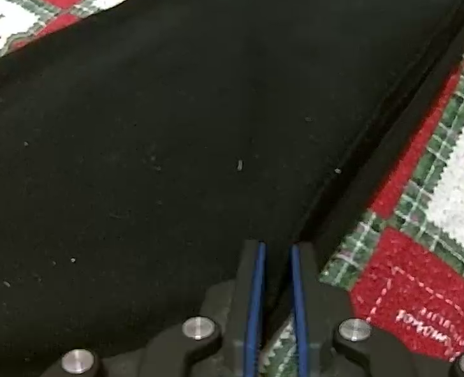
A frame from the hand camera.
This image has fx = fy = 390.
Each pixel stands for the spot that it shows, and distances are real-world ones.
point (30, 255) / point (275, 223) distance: 7.9 centimeters
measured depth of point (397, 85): 14.8 centimeters
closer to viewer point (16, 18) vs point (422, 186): point (422, 186)
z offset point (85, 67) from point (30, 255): 3.5 centimeters
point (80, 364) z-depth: 7.0 centimeters
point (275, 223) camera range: 12.5 centimeters
